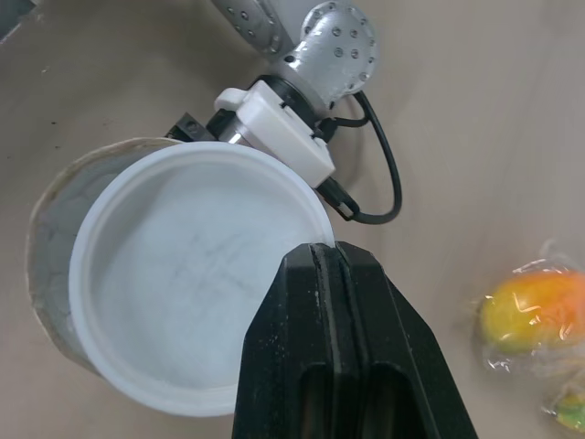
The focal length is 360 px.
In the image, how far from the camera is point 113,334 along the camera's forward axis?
0.298 ft

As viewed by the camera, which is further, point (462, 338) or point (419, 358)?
point (462, 338)

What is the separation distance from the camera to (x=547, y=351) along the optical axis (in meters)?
0.289

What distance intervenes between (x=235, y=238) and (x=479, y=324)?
29.3 centimetres

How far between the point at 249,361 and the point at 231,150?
0.187ft

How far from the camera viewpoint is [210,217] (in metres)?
0.103

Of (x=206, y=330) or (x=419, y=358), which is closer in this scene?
(x=419, y=358)

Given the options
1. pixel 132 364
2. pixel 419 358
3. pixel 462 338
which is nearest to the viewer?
pixel 419 358

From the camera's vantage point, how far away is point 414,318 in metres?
0.067

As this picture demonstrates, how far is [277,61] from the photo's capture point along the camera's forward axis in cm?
20.4

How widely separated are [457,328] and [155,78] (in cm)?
31.2

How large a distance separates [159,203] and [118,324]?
0.033 m

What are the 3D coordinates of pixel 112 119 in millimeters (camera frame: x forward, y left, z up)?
(234, 120, 67)

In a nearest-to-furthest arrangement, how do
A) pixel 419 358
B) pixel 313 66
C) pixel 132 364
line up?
pixel 419 358
pixel 132 364
pixel 313 66

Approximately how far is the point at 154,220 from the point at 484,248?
0.314m

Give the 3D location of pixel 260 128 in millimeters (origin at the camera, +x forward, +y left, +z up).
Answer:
(164, 16, 42)

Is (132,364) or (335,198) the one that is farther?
(335,198)

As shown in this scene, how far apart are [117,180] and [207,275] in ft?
0.118

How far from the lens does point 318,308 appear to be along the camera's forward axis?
0.065m

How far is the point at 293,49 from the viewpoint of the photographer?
0.205m

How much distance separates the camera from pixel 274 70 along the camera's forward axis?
0.665 ft

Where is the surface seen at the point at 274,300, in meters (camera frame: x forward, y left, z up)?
(0.071, 0.004, -0.016)

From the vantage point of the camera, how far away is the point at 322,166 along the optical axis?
17.5 centimetres
